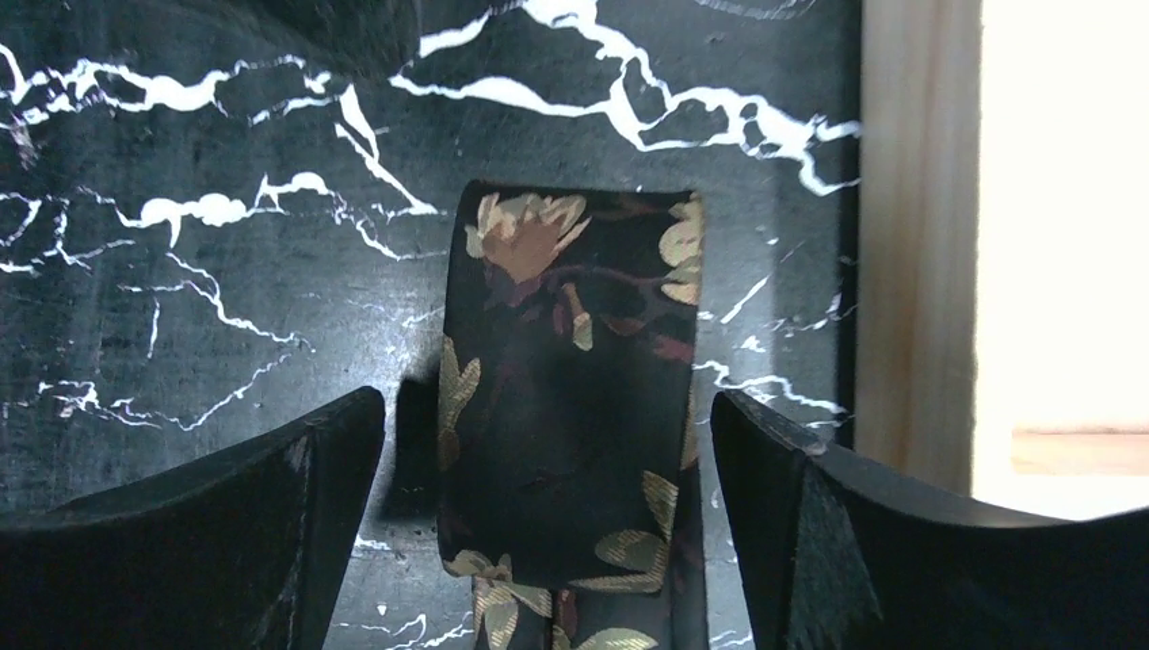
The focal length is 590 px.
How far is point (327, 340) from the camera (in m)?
0.164
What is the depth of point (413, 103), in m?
0.163
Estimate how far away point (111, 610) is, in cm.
6.1
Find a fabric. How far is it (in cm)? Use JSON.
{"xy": [568, 524], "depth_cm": 11.6}
